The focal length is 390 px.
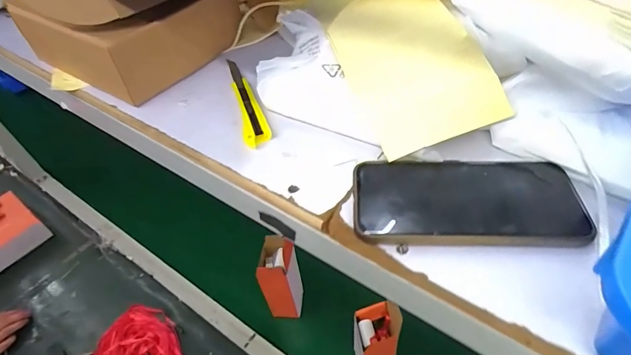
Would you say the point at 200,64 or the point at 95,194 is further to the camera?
the point at 95,194

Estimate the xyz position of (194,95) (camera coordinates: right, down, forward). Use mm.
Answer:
(-129, -88, 420)

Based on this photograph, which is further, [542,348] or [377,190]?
[377,190]

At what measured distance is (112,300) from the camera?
2.827ft

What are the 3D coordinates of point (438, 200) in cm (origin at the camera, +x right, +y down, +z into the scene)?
(9.2, 1.8, 29.4)

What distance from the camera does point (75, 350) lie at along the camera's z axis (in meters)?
0.80

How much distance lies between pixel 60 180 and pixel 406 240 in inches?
44.64

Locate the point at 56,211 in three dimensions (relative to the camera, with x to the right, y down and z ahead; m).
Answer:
(-0.685, 0.090, 1.042)

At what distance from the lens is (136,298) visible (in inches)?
33.80

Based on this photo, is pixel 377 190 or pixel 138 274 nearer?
pixel 377 190

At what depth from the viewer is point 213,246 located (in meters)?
1.01

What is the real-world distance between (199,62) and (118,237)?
0.67 metres

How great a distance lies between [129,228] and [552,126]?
1.01m

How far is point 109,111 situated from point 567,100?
1.454 feet

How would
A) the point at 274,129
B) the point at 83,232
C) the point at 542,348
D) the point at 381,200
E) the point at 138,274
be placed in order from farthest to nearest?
the point at 83,232 → the point at 138,274 → the point at 274,129 → the point at 381,200 → the point at 542,348

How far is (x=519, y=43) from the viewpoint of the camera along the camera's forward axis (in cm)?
32.8

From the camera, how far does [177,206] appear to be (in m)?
1.01

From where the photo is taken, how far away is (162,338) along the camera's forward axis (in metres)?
0.77

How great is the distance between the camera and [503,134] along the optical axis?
12.69 inches

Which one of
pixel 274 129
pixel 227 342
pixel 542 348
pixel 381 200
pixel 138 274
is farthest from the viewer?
pixel 138 274

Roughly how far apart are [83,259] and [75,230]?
104 millimetres

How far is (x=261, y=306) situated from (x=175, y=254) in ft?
0.88

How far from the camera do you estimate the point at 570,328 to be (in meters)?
0.23
